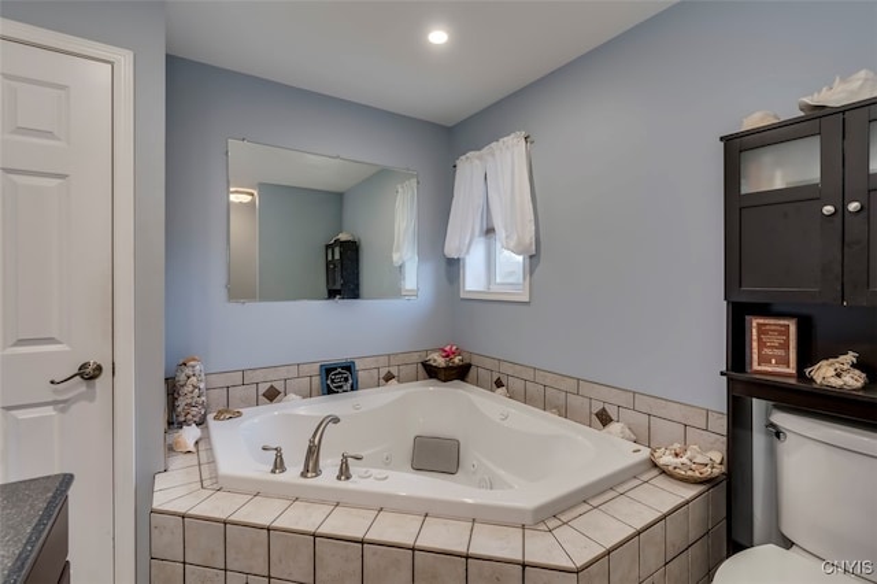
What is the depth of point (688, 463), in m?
1.573
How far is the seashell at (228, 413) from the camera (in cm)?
212.9
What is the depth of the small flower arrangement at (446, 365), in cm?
285.4
